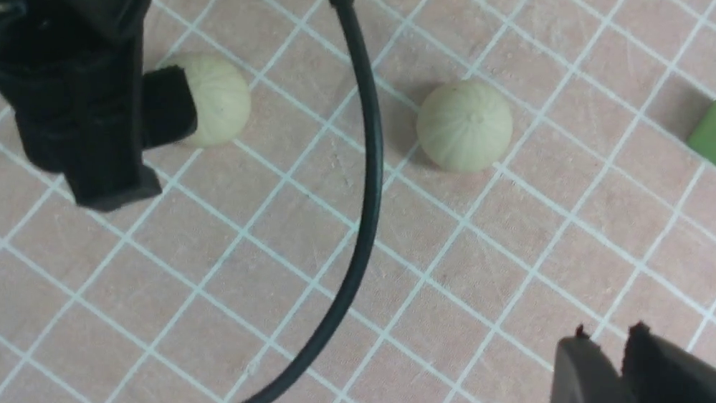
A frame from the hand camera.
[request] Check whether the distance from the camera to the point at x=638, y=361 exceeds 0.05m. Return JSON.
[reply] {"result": true}
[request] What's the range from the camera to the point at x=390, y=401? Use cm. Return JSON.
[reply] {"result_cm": 35.0}
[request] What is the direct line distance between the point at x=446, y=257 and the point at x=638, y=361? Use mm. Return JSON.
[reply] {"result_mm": 270}
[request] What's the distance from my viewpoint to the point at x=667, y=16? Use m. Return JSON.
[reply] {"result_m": 0.416}
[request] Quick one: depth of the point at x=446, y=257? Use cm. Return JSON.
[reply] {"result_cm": 36.9}
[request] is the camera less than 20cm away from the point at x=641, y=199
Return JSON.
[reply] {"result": false}
